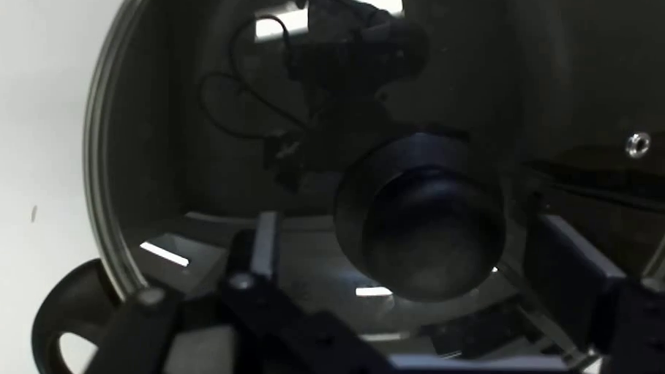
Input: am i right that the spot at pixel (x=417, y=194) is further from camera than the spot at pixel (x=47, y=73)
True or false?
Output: False.
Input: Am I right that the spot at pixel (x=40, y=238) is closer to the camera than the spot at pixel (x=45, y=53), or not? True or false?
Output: False.
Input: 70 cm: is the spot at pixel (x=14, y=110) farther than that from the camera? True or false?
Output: False.
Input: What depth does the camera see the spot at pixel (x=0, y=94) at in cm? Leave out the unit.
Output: 30.3
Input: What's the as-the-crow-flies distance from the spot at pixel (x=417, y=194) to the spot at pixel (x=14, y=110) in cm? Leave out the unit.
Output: 26.5
